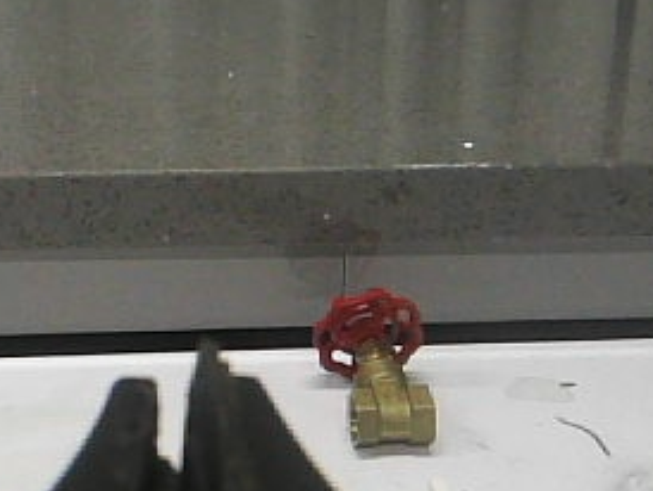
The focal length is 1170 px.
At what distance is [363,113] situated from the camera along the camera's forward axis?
65.8cm

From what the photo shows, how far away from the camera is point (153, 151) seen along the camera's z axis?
582 mm

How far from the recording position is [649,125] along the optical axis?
0.64 meters

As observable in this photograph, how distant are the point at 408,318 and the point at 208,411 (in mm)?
441

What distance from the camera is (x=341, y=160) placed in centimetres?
57.4

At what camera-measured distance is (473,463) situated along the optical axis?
1.655ft

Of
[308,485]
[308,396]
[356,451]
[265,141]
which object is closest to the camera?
[308,485]

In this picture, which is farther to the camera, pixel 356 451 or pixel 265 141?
pixel 265 141

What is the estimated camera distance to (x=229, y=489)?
0.10 m

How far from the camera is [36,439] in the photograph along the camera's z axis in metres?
0.50

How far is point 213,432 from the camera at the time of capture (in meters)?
0.11

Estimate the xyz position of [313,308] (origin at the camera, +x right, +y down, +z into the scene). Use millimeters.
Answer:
(-7, 32, 599)

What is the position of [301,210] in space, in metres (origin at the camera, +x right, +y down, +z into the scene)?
(-0.012, -0.017, 0.572)

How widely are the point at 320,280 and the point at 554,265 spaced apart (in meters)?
0.12

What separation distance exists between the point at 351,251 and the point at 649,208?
5.70 inches

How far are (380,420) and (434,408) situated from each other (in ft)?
0.08

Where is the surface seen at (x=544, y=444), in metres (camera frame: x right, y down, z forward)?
(0.092, 0.085, 0.521)

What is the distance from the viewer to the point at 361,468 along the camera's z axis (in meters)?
0.50

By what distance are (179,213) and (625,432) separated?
223 mm

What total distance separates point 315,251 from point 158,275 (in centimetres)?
7.9

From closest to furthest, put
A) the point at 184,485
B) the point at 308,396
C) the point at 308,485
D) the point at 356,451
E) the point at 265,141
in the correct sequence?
1. the point at 308,485
2. the point at 184,485
3. the point at 356,451
4. the point at 308,396
5. the point at 265,141

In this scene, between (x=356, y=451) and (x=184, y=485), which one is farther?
(x=356, y=451)
